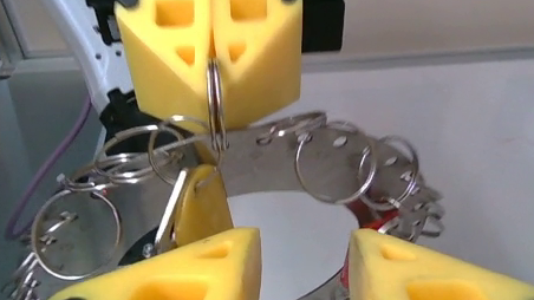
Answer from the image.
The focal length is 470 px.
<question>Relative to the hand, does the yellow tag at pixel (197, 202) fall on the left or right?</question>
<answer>Left</answer>
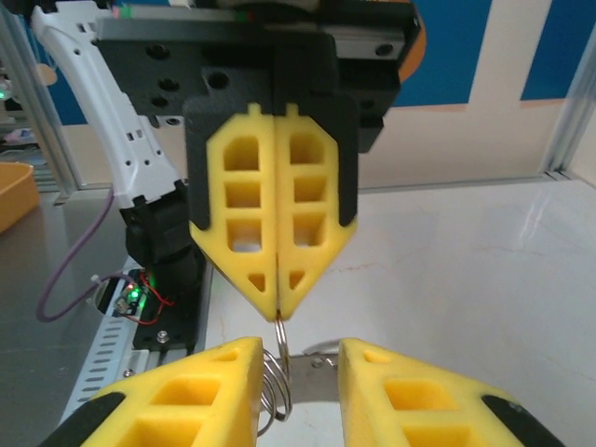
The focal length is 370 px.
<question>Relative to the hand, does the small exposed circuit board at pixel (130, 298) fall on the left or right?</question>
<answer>Left</answer>
